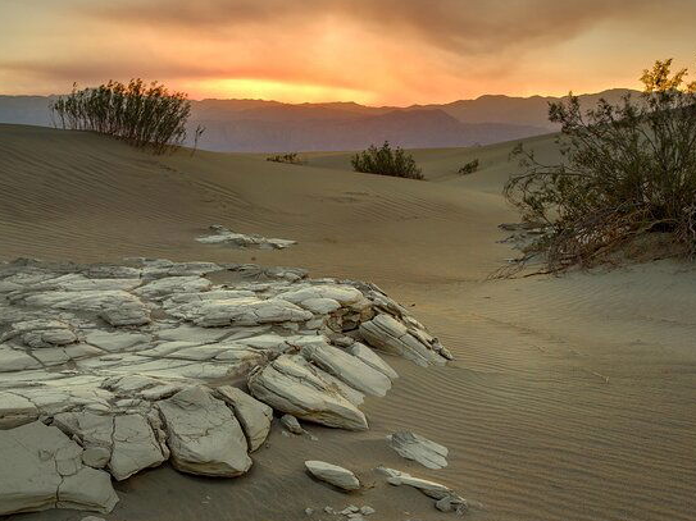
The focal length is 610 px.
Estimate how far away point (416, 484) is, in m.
3.070
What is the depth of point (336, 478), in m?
2.996
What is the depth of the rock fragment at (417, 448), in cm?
355.3
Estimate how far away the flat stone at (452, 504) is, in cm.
294.9
